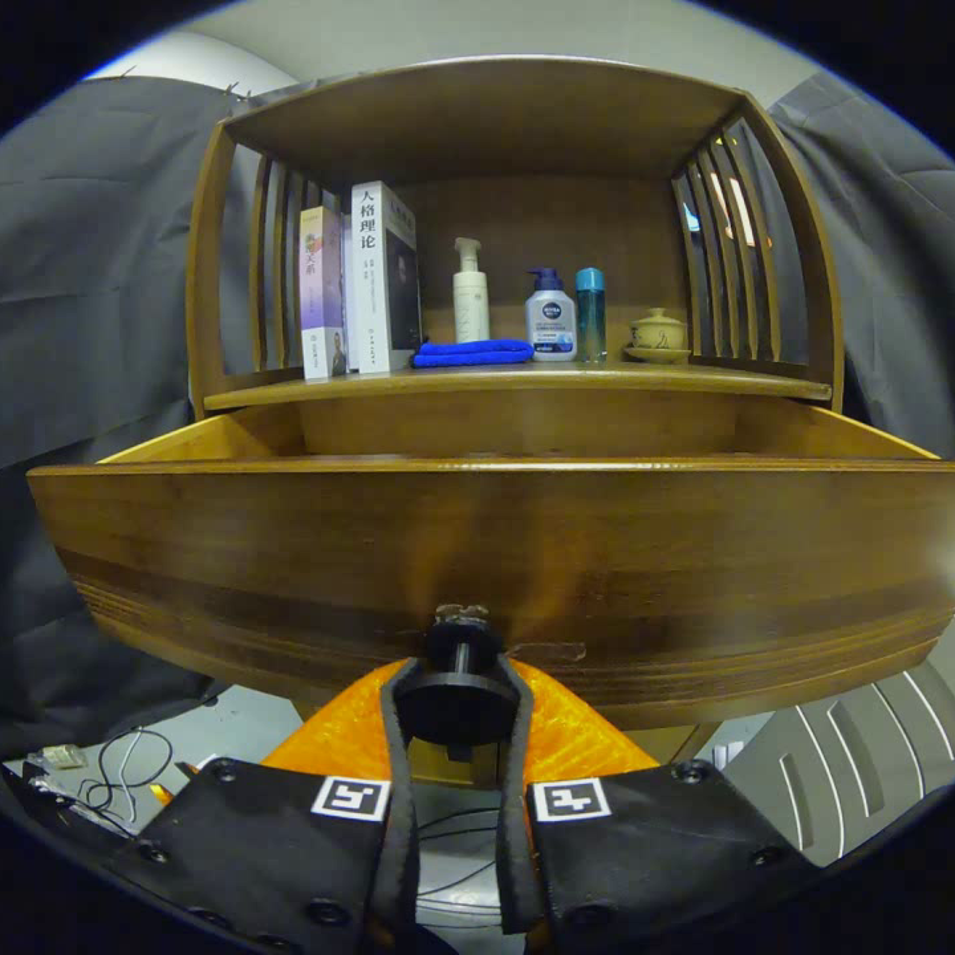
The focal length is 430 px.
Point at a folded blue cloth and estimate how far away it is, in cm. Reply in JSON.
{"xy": [472, 352], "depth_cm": 45.3}
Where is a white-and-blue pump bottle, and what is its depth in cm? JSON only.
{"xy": [552, 315], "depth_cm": 47.0}
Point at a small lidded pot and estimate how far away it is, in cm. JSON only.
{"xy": [655, 334], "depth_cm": 46.7}
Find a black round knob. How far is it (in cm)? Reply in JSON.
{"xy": [459, 689], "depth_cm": 10.6}
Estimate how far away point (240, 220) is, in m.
0.679
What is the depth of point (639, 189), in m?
0.464
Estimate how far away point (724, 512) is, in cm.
11.4
